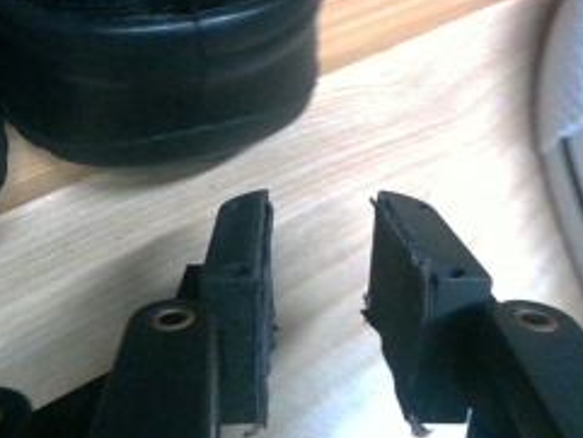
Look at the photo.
> Camera distance of pixel (463,163)? Reply in plain English.
I'd estimate 16.6 cm.
> Please report the distance between the lens and pixel (414,260). Reply in plain English.
I'd estimate 8.2 cm.
> How much distance separates the camera from pixel (180,59)? Reply in plain English.
9.9 cm or so.
